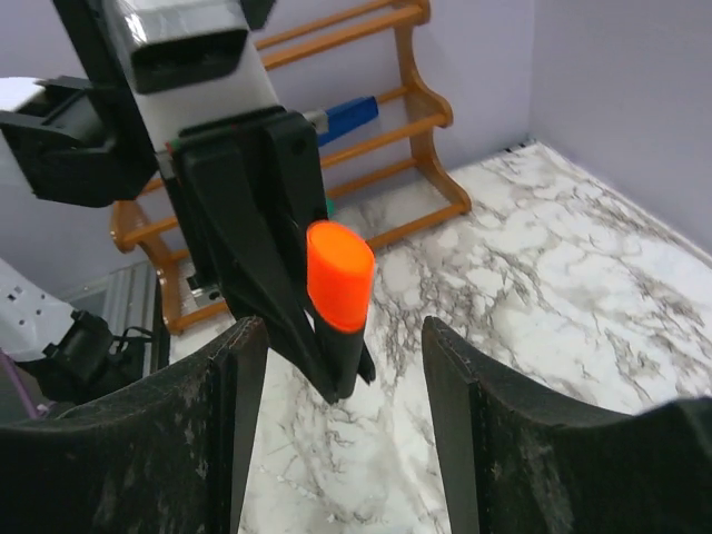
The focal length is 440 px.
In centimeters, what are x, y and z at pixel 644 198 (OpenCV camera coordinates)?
(41.7, -10.5, 63.1)

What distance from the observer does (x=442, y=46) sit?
70.3 centimetres

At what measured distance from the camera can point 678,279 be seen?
535 millimetres

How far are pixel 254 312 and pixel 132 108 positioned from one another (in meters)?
0.130

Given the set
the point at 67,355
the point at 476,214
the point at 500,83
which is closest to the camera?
the point at 67,355

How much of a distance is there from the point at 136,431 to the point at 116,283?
80.9 centimetres

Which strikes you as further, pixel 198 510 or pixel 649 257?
pixel 649 257

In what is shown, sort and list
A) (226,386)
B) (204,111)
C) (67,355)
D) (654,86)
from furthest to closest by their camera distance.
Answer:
1. (654,86)
2. (67,355)
3. (204,111)
4. (226,386)

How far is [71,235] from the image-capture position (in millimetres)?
727

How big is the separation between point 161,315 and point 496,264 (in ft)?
1.696

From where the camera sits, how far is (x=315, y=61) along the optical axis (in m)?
0.648

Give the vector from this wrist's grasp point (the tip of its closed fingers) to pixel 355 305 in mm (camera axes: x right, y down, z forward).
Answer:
(4, -7, 1)

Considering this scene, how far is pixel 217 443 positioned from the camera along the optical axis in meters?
0.098

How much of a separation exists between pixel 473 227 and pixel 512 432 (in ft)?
2.106

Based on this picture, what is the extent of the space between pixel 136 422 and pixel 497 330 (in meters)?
0.517

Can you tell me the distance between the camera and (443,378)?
0.108 meters

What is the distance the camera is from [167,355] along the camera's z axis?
2.047 ft

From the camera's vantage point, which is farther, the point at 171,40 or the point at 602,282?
the point at 602,282

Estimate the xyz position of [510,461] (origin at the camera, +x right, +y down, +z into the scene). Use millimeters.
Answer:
(21, 27, 61)

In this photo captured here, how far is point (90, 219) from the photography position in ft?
2.364

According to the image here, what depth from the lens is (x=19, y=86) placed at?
0.900ft

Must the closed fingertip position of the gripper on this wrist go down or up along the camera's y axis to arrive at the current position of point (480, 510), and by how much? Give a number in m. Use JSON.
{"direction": "down", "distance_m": 0.023}

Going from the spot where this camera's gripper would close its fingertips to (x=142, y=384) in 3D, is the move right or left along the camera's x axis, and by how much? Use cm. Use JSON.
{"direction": "left", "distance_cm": 3.9}

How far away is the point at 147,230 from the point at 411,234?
384mm

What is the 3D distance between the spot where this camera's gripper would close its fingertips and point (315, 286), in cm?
1.7

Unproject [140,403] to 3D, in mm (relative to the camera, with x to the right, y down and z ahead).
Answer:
(-39, 24, 77)

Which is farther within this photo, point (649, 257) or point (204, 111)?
point (649, 257)
